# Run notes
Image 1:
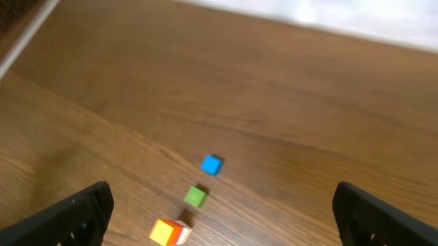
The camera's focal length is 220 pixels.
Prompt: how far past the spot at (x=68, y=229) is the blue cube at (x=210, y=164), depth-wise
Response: The blue cube at (x=210, y=164) is more remote from the camera than the spot at (x=68, y=229) by 31.4cm.

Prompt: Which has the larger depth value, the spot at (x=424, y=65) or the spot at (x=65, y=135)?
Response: In this photo, of the spot at (x=424, y=65) and the spot at (x=65, y=135), the more distant one is the spot at (x=65, y=135).

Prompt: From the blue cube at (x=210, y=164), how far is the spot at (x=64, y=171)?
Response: The segment joining the blue cube at (x=210, y=164) and the spot at (x=64, y=171) has a length of 31.7cm.

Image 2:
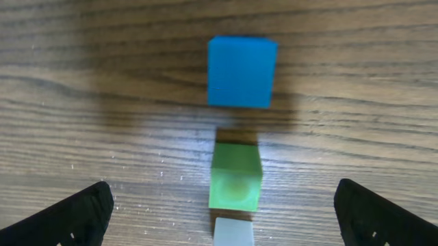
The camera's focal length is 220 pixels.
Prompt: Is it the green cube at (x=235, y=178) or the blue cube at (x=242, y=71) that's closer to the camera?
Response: The nearer to the camera, of the green cube at (x=235, y=178) and the blue cube at (x=242, y=71), is the blue cube.

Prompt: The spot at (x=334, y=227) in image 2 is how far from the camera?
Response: The spot at (x=334, y=227) in image 2 lies at roughly 15.7cm from the camera.

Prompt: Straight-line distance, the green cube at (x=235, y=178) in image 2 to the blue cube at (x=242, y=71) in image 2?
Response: The distance separating the green cube at (x=235, y=178) in image 2 and the blue cube at (x=242, y=71) in image 2 is roughly 5.2cm.

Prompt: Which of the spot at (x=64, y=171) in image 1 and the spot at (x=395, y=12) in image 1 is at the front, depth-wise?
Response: In the depth comparison of the spot at (x=64, y=171) in image 1 and the spot at (x=395, y=12) in image 1, the closer one is the spot at (x=395, y=12) in image 1.

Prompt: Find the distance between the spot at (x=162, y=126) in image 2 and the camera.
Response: The depth of the spot at (x=162, y=126) in image 2 is 13.2cm.

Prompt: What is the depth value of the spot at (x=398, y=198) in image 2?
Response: By my estimate, the spot at (x=398, y=198) in image 2 is 14.4cm from the camera.

